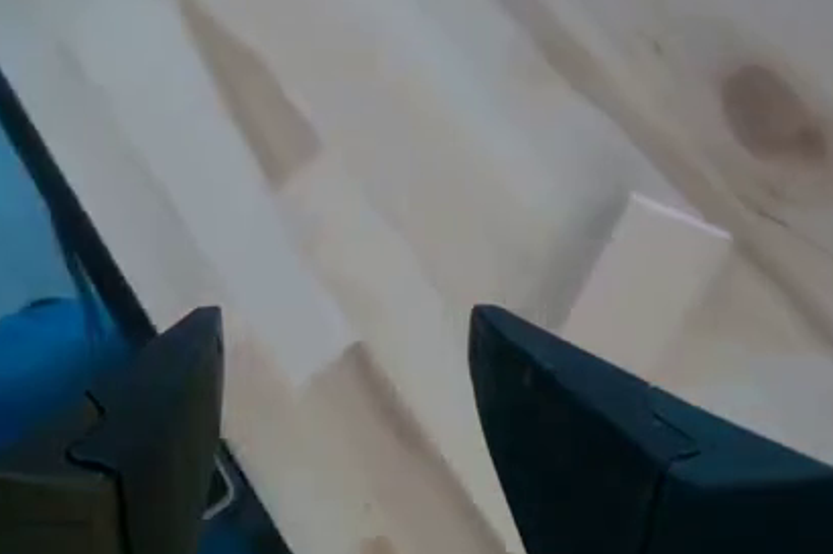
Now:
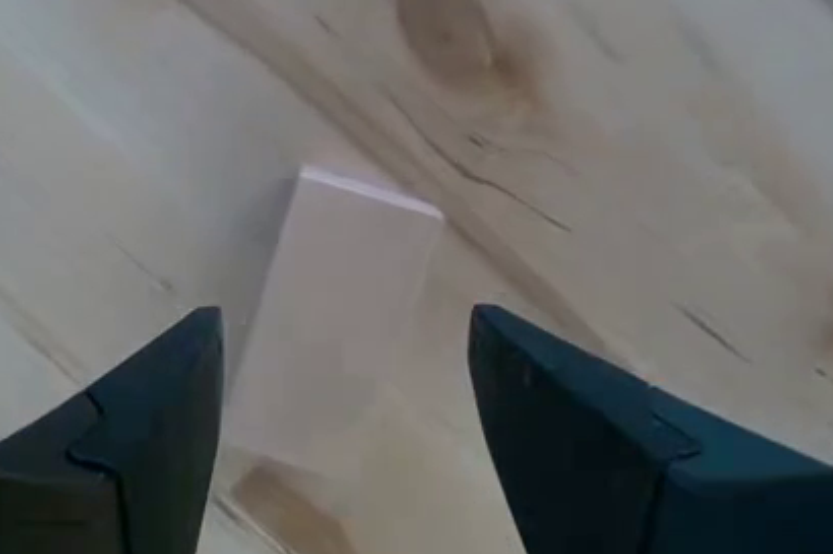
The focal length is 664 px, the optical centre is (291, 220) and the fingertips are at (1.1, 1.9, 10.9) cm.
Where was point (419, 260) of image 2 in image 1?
[703, 272]
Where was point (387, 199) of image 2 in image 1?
[691, 222]
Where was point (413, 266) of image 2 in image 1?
[697, 276]
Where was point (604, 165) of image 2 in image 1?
out of view
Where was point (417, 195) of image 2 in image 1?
[717, 225]
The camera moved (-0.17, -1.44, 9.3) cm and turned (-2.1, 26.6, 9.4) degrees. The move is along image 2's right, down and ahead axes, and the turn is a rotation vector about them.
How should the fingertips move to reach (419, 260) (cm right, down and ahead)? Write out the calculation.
In image 1: (703, 272)
Lens distortion: too large to triangulate
Depth by eye ≈ 13.1 cm
Right of the camera = (x − centre x) × depth ÷ focal length = (419 − 291) × 13.1 ÷ 664 = 2.5 cm
Down from the camera = (y − centre y) × depth ÷ focal length = (260 − 220) × 13.1 ÷ 664 = 0.8 cm
From the fingertips = (right, down, depth) − fingertips = (2.5, 0.8, 13.1) − (1.1, 1.9, 10.9) = (1.4, -1.1, 2.2) cm
Would the fingertips close on that exact spot? no
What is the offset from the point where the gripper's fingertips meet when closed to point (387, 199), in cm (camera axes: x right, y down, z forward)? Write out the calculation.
In image 1: (691, 222)
Lens distortion: too large to triangulate
Depth by eye ≈ 13.2 cm
Right of the camera = (x − centre x) × depth ÷ focal length = (387 − 291) × 13.2 ÷ 664 = 1.9 cm
Down from the camera = (y − centre y) × depth ÷ focal length = (199 − 220) × 13.2 ÷ 664 = -0.4 cm
From the fingertips = (right, down, depth) − fingertips = (1.9, -0.4, 13.2) − (1.1, 1.9, 10.9) = (0.8, -2.3, 2.3) cm
Would the fingertips close on that exact spot? no
